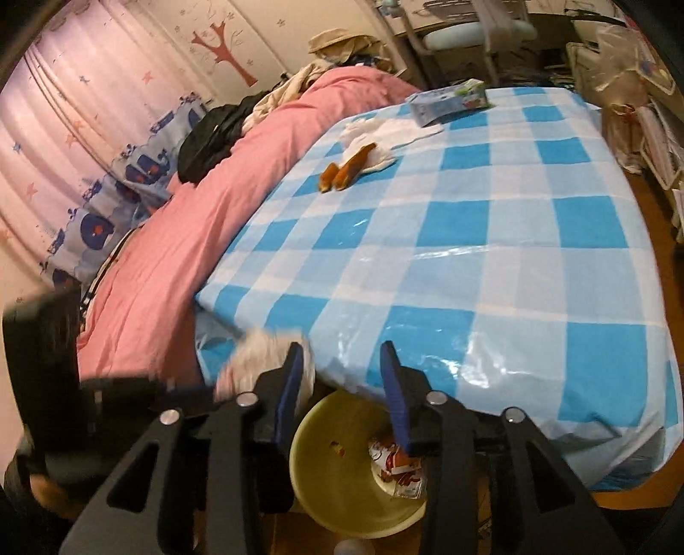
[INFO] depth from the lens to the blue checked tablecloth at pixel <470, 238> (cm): 17
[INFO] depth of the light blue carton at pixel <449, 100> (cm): 28
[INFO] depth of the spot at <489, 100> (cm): 29
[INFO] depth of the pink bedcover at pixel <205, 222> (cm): 38
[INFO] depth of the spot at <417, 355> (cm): 14
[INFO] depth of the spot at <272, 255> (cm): 30
